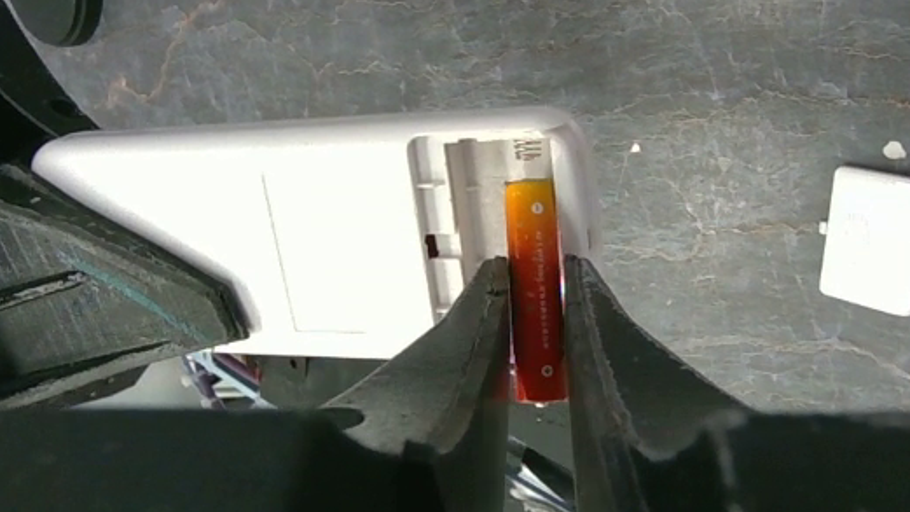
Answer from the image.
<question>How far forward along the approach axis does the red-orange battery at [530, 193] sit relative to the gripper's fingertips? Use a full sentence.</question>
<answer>To be level with the red-orange battery, the gripper must still advance 8 millimetres.</answer>
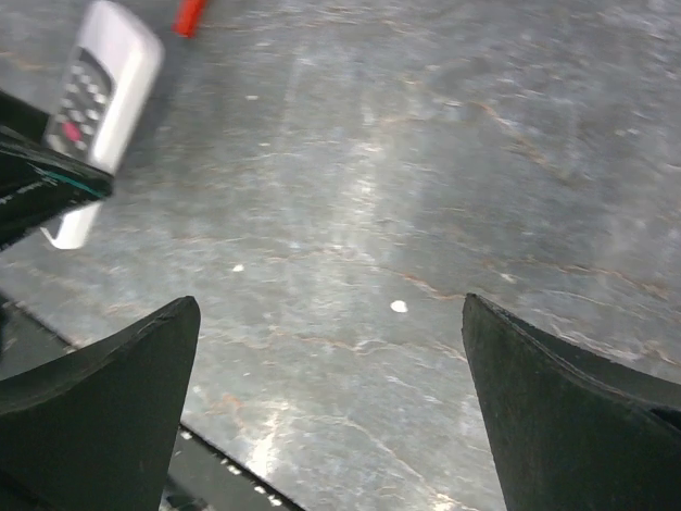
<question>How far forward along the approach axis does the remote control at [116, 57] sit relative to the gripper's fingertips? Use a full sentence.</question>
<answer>To be level with the remote control at [116, 57], the gripper must still advance 137 millimetres.</answer>
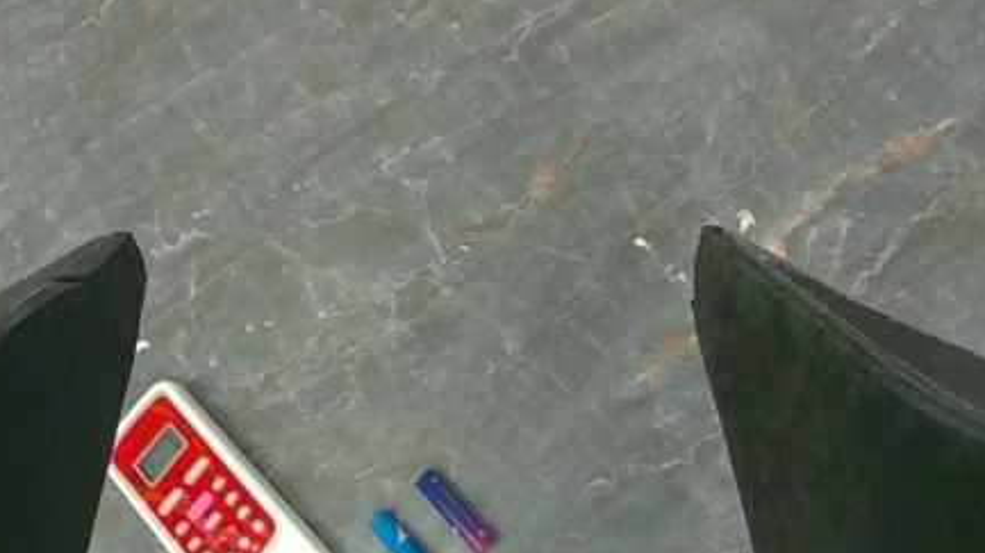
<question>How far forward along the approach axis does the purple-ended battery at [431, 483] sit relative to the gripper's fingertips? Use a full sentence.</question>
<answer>To be level with the purple-ended battery at [431, 483], the gripper must still advance 79 millimetres.</answer>
